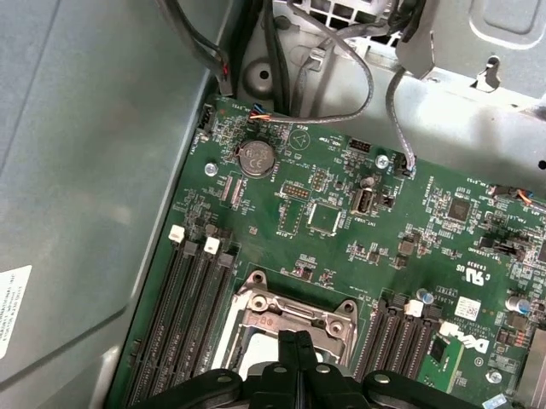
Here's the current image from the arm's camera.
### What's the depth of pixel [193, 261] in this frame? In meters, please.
roughly 0.195 m

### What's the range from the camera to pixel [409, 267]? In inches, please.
roughly 7.8 in

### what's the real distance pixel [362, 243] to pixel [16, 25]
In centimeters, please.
roughly 17.7 cm

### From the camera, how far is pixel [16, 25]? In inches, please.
roughly 2.8 in

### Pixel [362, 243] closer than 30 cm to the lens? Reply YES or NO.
YES

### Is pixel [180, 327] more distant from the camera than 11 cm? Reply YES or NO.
YES

